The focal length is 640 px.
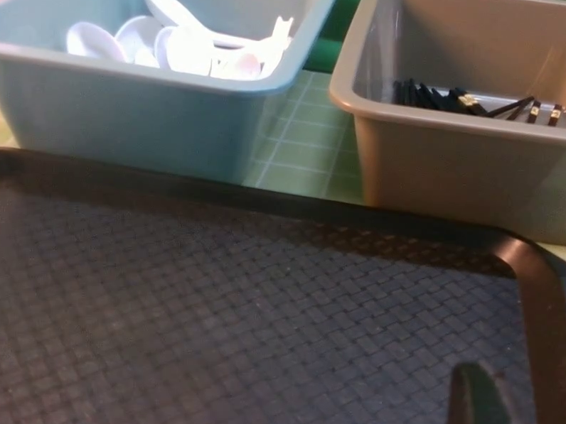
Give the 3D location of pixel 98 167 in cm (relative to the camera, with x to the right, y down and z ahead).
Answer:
(-11.6, -2.8, 41.8)

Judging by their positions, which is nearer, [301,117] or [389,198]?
[389,198]

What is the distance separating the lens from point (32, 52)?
0.38 m

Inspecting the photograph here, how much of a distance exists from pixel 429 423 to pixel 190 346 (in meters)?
0.12

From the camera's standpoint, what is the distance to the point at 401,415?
0.27 metres

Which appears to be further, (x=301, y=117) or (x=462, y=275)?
(x=301, y=117)

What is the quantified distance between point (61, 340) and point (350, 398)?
13.9 centimetres

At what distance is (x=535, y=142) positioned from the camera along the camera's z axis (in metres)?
0.32

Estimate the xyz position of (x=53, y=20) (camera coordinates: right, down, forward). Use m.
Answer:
(-0.171, -0.143, 0.503)

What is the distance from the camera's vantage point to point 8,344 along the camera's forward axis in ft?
1.01

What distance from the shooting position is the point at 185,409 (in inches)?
10.70

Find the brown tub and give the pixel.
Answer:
(471, 104)

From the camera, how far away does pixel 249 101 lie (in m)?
0.37

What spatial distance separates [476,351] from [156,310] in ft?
0.52

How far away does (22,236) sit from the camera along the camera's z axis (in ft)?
1.25

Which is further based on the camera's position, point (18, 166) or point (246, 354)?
point (18, 166)

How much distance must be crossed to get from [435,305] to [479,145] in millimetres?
86

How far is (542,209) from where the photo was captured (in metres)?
0.36
